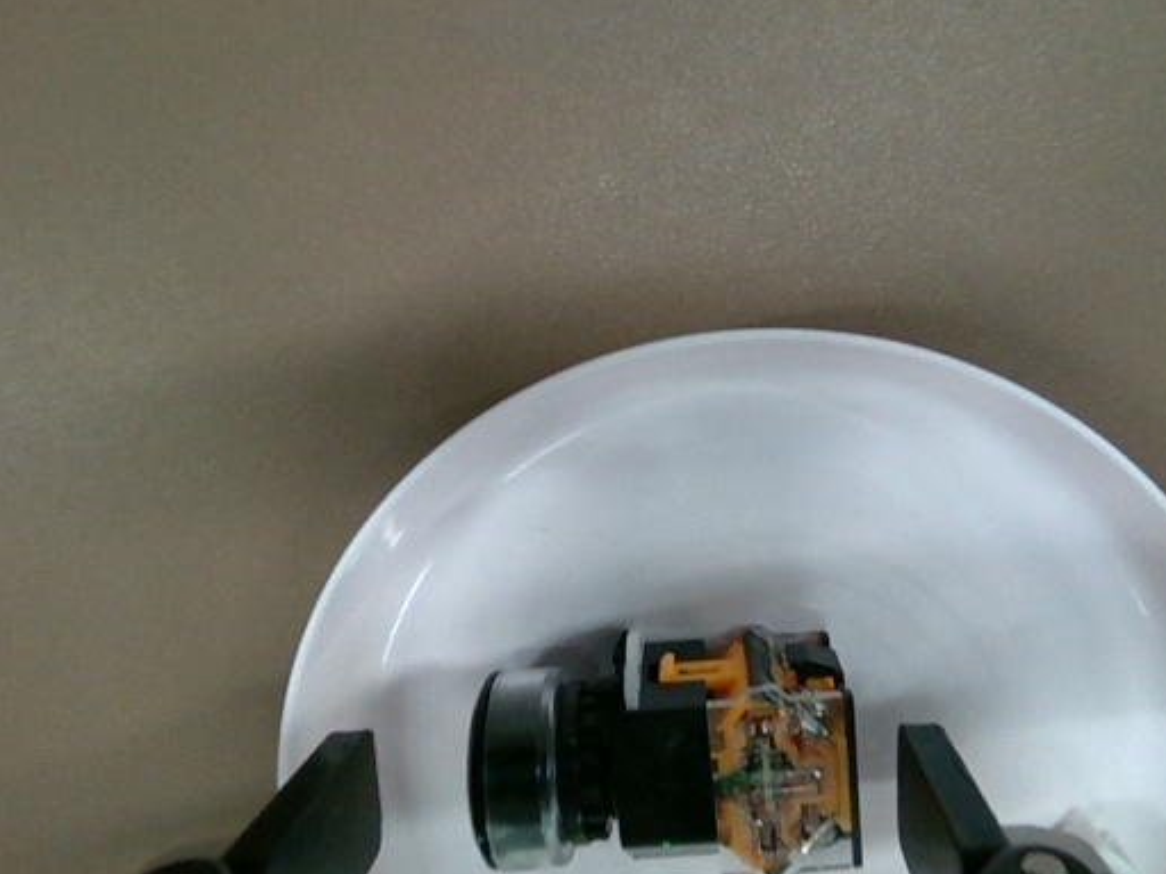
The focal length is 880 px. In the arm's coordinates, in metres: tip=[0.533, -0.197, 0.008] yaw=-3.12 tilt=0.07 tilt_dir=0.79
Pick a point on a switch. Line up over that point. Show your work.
Switch: at (657, 772)
Spot straight below the gripper: (637, 742)
Error right in the picture ≈ 0.005 m
Error up in the picture ≈ 0.003 m
Picture right, in the arm's axes = (cos(yaw), sin(yaw)) = (cos(-3.12), sin(-3.12)) = (-1.000, -0.022)
Picture up, in the arm's axes = (-sin(yaw), cos(yaw)) = (0.022, -1.000)
Move = error right * picture right + error up * picture up = 0.005 * (-1.000, -0.022) + 0.003 * (0.022, -1.000) = (-0.005, -0.003) m
Goal = tip + move = (0.533, -0.197) + (-0.005, -0.003) = (0.528, -0.200) m
Distance to move = sqrt((-0.005)^2 + (-0.003)^2) = 0.006 m
Lined up already (within 0.02 m)? 0.006 < 0.02, so yes
